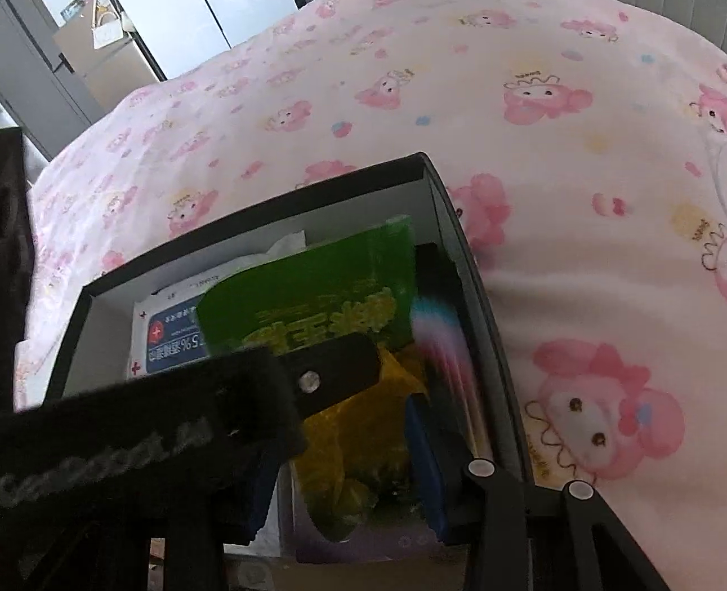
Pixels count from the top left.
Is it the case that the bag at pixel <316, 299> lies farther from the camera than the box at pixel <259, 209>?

no

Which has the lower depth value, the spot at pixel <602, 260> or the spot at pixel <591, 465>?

the spot at pixel <591, 465>

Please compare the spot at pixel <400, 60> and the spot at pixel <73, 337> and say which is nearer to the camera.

the spot at pixel <73, 337>

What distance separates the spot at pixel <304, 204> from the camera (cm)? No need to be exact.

20 cm

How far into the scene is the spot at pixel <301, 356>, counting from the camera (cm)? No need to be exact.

9 cm

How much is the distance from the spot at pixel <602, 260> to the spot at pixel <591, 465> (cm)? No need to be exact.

11 cm

